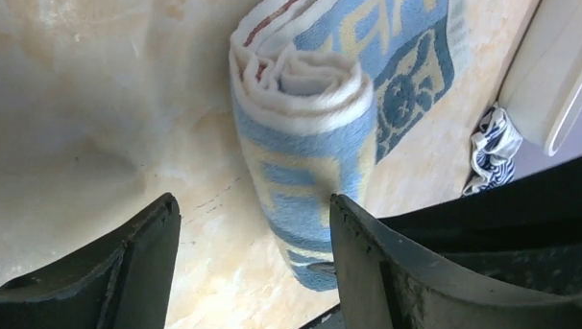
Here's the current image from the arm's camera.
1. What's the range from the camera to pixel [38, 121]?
I'd say 10.9 cm.
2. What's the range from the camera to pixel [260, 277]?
I'd say 25.6 cm.
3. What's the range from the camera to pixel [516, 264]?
I'd say 15.7 cm.
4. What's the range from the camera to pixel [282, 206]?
I'd say 15.6 cm.
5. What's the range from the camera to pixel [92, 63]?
I'd say 11.4 cm.
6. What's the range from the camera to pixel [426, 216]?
I'd say 18.4 cm.
